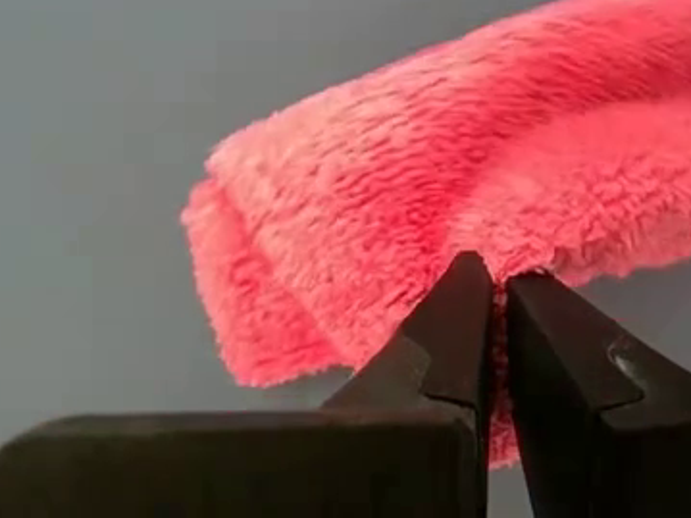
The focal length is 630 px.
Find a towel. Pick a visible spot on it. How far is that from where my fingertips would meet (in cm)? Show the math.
Where the fingertips would meet: at (494, 286), depth ≈ 11.0 cm
Towel: at (493, 253), depth ≈ 10.1 cm
Ahead = object depth - fingertip depth = 10.1 - 11.0 = -0.9 cm
Right of the fingertips ≈ -0.1 cm
Down from the fingertips ≈ -0.7 cm
Distance = sqrt(ahead^2 + right^2 + down^2) = sqrt((-0.9)^2 + (-0.1)^2 + (-0.7)^2) = 1.1 cm
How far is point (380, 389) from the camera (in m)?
0.06
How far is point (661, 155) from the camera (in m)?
0.11
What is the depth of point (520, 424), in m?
0.09
